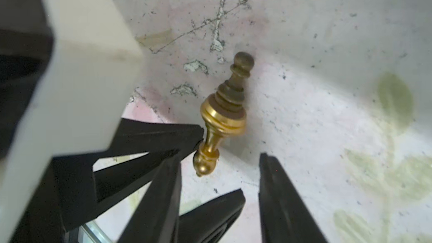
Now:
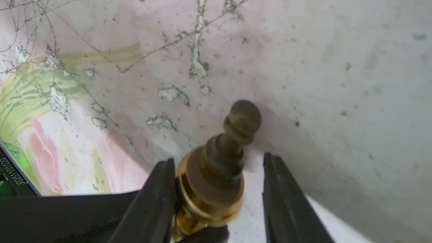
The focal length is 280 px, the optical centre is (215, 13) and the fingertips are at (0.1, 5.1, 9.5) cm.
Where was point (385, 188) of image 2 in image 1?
[337, 113]
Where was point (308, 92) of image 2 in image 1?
[291, 55]
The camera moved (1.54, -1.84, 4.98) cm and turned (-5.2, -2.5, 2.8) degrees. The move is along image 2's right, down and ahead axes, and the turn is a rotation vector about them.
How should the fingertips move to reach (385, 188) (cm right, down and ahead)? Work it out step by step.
Same point in image 1: (337, 113)
Lens distortion: small
With the camera's turn undone = (337, 113) rotated by (5.2, 2.5, -2.8) degrees = (352, 81)
Parallax in y = 81 - 188 = -107 px
Pixels from centre = 81 - 13 = 68 px
Depth = (focal length * move down - pixels from centre * move ahead) / parallax = (280 * (-1.84) - 68 * 4.98) / (-107) = (-515.2 - 338.64) / (-107) = -853.84 / (-107) = 8.0 cm
Right of the camera ≈ 4.9 cm
Down from the camera ≈ 4.7 cm
From the fingertips = (right, down, depth) - fingertips = (4.9, 4.7, 8.0) - (0.1, 5.1, 9.5) = (4.8, -0.4, -1.5) cm
Between the fingers? maybe
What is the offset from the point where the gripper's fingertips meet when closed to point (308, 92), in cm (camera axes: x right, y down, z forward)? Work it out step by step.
Same point in image 1: (291, 55)
Lens distortion: small
With the camera's turn undone = (291, 55) rotated by (5.2, 2.5, -2.8) degrees = (305, 26)
Parallax in y = 26 - 92 = -66 px
Pixels from centre = 26 - 13 = 13 px
Depth = (focal length * move down - pixels from centre * move ahead) / parallax = (280 * (-1.84) - 13 * 4.98) / (-66) = (-515.2 - 64.74) / (-66) = -579.94 / (-66) = 8.8 cm
Right of the camera ≈ 2.9 cm
Down from the camera ≈ 2.3 cm
From the fingertips = (right, down, depth) - fingertips = (2.9, 2.3, 8.8) - (0.1, 5.1, 9.5) = (2.8, -2.8, -0.7) cm
Between the fingers? no
